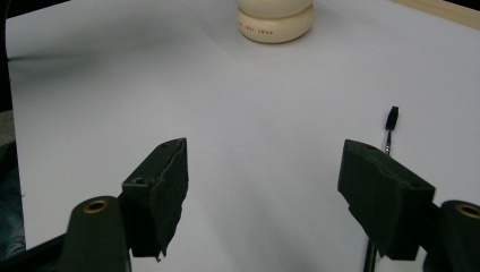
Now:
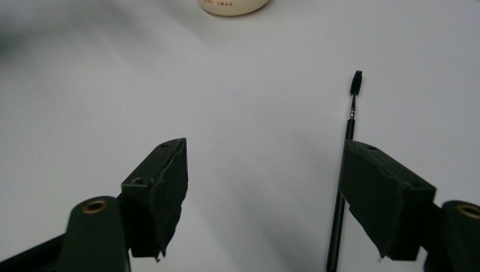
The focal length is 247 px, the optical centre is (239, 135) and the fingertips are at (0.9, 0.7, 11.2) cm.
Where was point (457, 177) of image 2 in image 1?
out of view
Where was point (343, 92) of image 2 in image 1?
[378, 126]
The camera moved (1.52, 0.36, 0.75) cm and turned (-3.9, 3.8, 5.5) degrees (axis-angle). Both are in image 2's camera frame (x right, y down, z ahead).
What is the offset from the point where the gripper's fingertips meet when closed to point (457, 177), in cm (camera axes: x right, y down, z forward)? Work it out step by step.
In image 1: out of view, so can't triangulate
Depth by eye: about 16.2 cm
Right of the camera: about 14.5 cm
Down from the camera: about 2.8 cm
Offset = (right, down, depth) - fingertips = (14.5, 2.8, 16.2) - (0.9, 0.7, 11.2) = (13.6, 2.1, 5.0) cm
Between the fingers? no
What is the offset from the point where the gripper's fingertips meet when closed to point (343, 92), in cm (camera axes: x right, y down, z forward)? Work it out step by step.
In image 1: (378, 126)
Lens distortion: small
Corrected for the turn = (378, 126) rotated by (3.9, -3.8, -5.5) degrees = (356, 98)
Parallax in x = 356 - 343 = 13 px
Pixels from centre = 356 - 239 = 117 px
Depth = (focal length * move right - pixels from centre * move ahead) / parallax = (247 * 1.52 - 117 * 0.75) / 13 = (375.44 - 87.75) / 13 = 287.69 / 13 = 22.1 cm
Right of the camera = (x - centre x) * depth / focal length = (343 - 239) * 22.1 / 247 = 9.3 cm
Down from the camera = (y - centre y) * depth / focal length = (92 - 135) * 22.1 / 247 = -3.8 cm
Offset = (right, down, depth) - fingertips = (9.3, -3.8, 22.1) - (0.9, 0.7, 11.2) = (8.4, -4.5, 10.9) cm
Between the fingers? no
